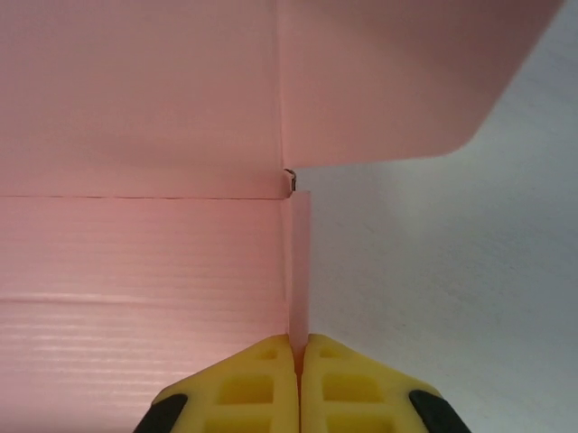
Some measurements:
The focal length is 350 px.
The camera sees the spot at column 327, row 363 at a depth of 75 millimetres.
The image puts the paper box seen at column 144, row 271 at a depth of 124 millimetres.
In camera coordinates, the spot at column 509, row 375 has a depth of 115 millimetres.
